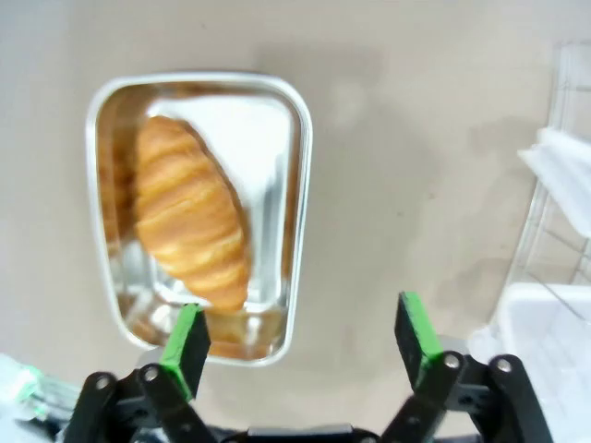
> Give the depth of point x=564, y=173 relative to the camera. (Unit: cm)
approx. 12.4 centimeters
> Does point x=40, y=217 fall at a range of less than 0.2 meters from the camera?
no
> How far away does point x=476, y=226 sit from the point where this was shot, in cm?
approx. 23.5 centimeters
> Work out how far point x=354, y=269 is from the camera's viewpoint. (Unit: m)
approx. 0.252 meters
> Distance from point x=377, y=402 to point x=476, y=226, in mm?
approx. 206 millimeters
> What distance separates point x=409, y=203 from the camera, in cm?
approx. 23.0 centimeters
